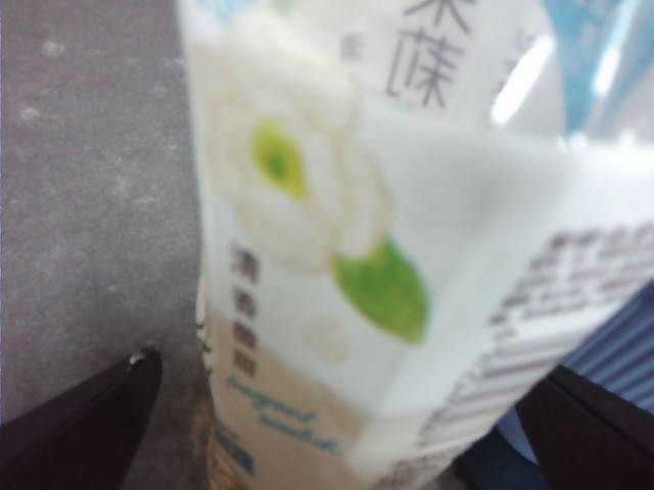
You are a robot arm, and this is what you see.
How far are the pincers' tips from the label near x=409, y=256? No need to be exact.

5 centimeters.

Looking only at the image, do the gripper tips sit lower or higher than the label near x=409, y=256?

Lower.

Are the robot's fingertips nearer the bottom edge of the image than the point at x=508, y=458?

No.

